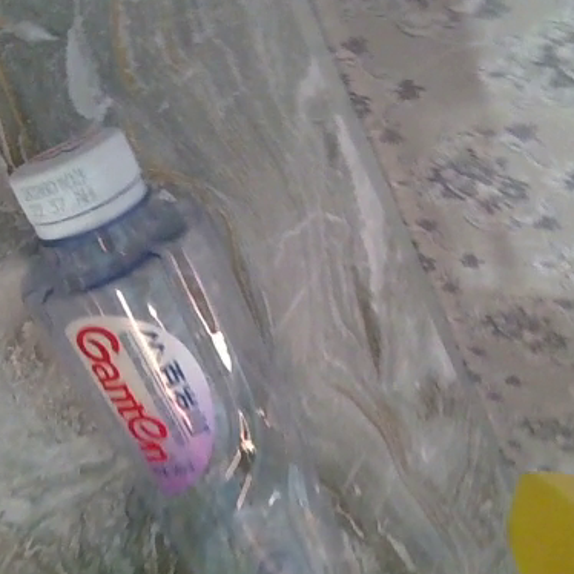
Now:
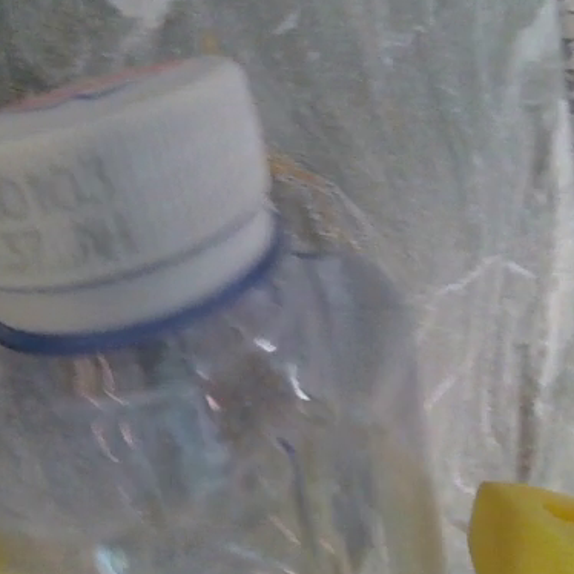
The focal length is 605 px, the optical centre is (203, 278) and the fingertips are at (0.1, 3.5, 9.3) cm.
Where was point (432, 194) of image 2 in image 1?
[264, 180]
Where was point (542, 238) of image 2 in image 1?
[346, 197]
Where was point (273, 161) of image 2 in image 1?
[168, 174]
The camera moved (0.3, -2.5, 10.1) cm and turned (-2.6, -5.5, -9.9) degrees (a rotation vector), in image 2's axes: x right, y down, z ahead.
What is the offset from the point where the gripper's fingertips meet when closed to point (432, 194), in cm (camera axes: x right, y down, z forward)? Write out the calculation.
Match in image 1: (264, 180)
Lens distortion: small
Corrected for the turn = (264, 180) rotated by (2.6, 5.5, 9.9) degrees = (343, 167)
Disparity in x = 343 - 432 = -89 px
Pixels from centre = 343 - 203 = 140 px
Depth = (focal length · move right - pixels from centre · move ahead) / disparity = (605 · 0.3 - 140 · 10.1) / (-89) = (181.5 - 1414) / (-89) = -1232.5 / (-89) = 13.8 cm
Right of the camera = (x - centre x) · depth / focal length = (432 - 203) · 13.8 / 605 = 5.2 cm
Down from the camera = (y - centre y) · depth / focal length = (194 - 278) · 13.8 / 605 = -1.9 cm
From the fingertips = (right, down, depth) - fingertips = (5.2, -1.9, 13.8) - (0.1, 3.5, 9.3) = (5.1, -5.4, 4.5) cm
If I closed now, would that point be between the fingertips? no
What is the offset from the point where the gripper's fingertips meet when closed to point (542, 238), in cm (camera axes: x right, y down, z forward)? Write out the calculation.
Match in image 1: (346, 197)
Lens distortion: small
Corrected for the turn = (346, 197) rotated by (2.6, 5.5, 9.9) degrees = (425, 198)
Disparity in x = 425 - 542 = -117 px
Pixels from centre = 425 - 203 = 222 px
Depth = (focal length · move right - pixels from centre · move ahead) / disparity = (605 · 0.3 - 222 · 10.1) / (-117) = (181.5 - 2242.2) / (-117) = -2060.7 / (-117) = 17.6 cm
Right of the camera = (x - centre x) · depth / focal length = (542 - 203) · 17.6 / 605 = 9.9 cm
Down from the camera = (y - centre y) · depth / focal length = (238 - 278) · 17.6 / 605 = -1.2 cm
From the fingertips = (right, down, depth) - fingertips = (9.9, -1.2, 17.6) - (0.1, 3.5, 9.3) = (9.8, -4.7, 8.3) cm
If I closed now, would that point be between the fingertips? no
